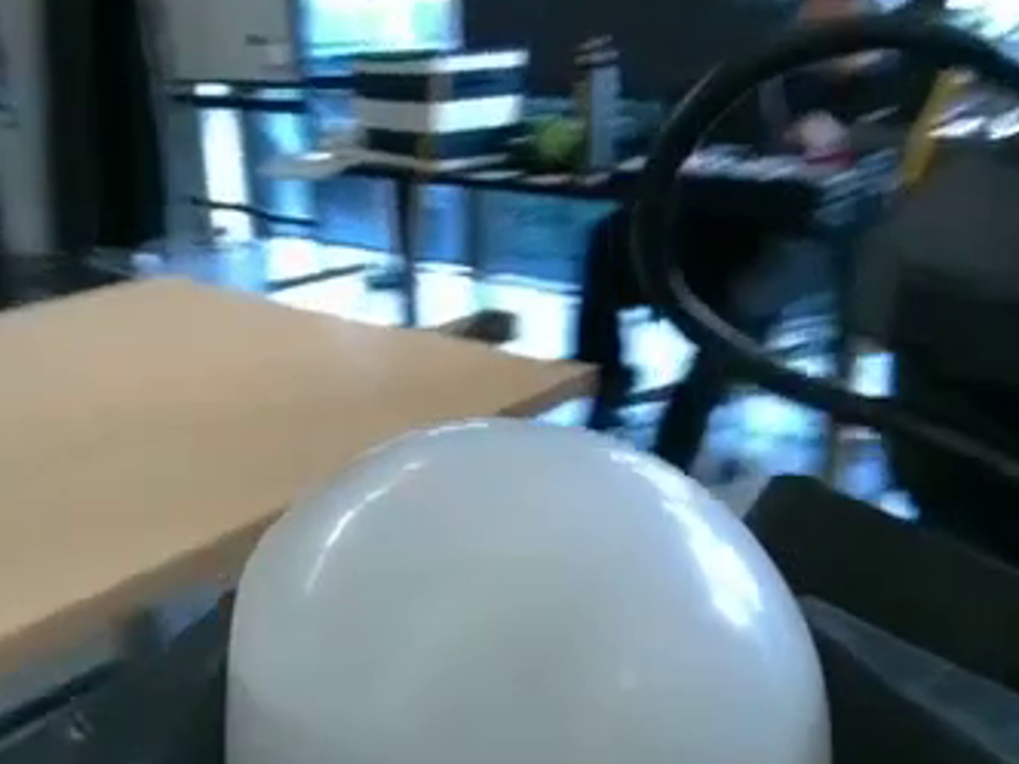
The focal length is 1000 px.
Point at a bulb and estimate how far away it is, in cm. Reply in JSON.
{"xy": [532, 722], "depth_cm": 8.2}
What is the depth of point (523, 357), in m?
1.012
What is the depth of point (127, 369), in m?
0.999
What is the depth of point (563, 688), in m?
0.082
